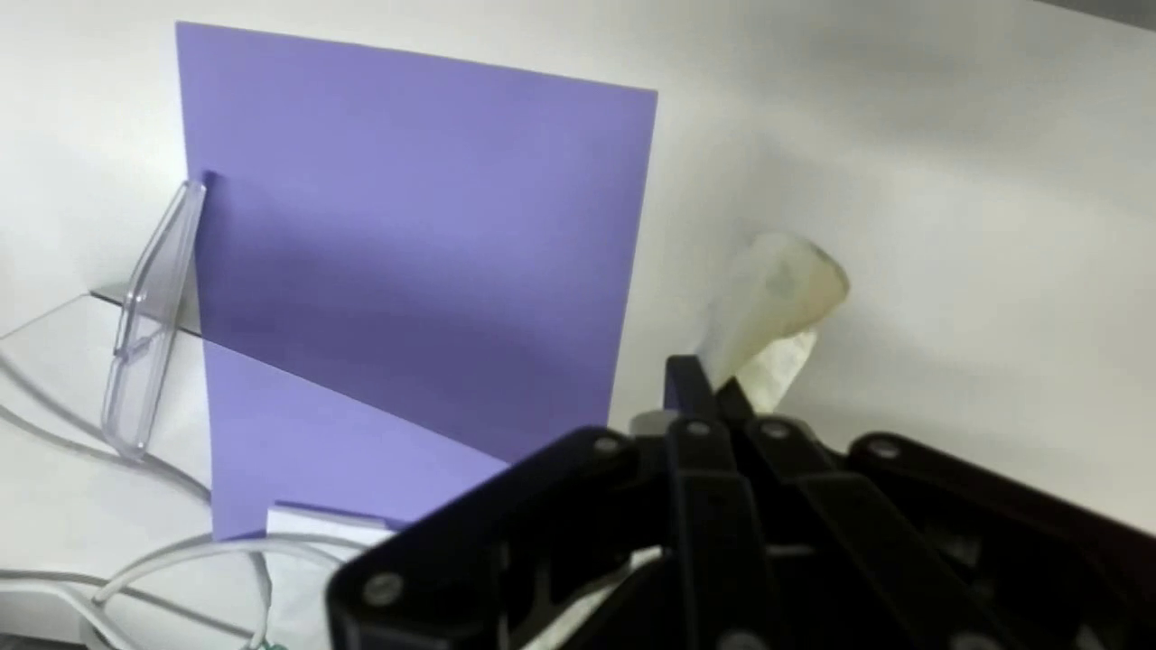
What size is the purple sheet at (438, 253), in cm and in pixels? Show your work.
Real size: about 25.3 cm
Opposite edges: (202, 217), (629, 283)
Size in the image = sqrt((629 - 202)^2 + (283 - 217)^2) = 432 px
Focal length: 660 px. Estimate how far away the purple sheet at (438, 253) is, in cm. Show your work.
Distance from the camera = focal length * real size / size in the image = 660 * 25.3 / 432 = 38.7 cm
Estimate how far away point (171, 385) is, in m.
0.424
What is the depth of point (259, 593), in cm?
48.2
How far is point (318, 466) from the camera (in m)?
0.446
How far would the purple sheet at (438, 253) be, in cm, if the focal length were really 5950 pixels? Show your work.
Distance from the camera = focal length * real size / size in the image = 5950 * 25.3 / 432 = 348.5 cm
